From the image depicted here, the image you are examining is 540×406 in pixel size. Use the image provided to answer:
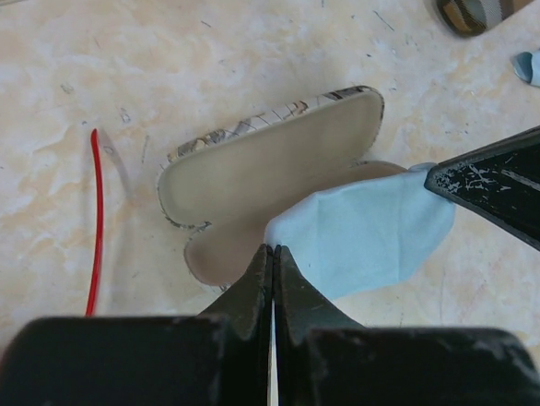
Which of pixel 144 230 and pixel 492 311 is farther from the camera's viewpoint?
pixel 492 311

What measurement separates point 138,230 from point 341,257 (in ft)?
0.42

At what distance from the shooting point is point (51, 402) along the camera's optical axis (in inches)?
1.16

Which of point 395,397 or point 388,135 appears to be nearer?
point 395,397

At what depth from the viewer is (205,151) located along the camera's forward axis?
0.20 m

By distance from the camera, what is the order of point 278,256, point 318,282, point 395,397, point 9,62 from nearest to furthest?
point 395,397
point 278,256
point 318,282
point 9,62

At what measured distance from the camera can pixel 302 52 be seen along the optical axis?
280mm

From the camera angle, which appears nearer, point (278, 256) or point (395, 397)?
point (395, 397)

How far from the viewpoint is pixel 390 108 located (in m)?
0.29

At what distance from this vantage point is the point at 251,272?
0.11m

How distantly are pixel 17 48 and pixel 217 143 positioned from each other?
0.482ft

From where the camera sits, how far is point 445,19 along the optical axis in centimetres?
32.7

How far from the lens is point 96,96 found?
23.3 centimetres

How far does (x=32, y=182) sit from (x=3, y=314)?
76 mm

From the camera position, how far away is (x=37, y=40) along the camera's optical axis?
9.00 inches

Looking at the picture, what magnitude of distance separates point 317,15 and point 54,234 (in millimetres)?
249

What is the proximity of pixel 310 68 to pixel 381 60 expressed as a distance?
2.61 inches

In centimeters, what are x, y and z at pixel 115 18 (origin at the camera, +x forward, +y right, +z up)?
(24.4, -10.5, 12.5)

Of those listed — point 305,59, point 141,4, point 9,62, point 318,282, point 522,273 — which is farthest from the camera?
point 522,273

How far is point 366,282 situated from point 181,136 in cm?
15.1

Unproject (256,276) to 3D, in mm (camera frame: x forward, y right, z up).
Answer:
(109, -4, -22)

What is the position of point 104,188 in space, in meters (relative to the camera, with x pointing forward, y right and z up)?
(0.225, -0.103, 0.009)

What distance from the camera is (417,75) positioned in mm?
308
